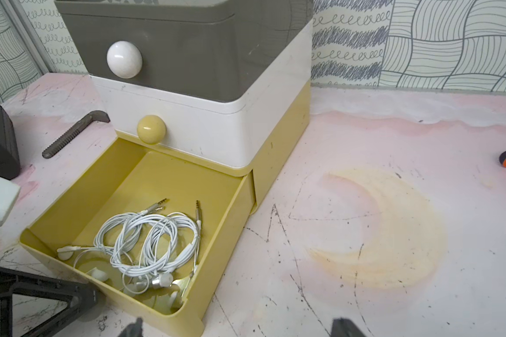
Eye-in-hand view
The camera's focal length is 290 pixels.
4cm wide hole, the white knob at column 124, row 61 pass or not
Reply YES or NO.
YES
The white knob at column 124, row 61 and the yellowish knob at column 151, row 125: which one is nearer to the camera?
white knob
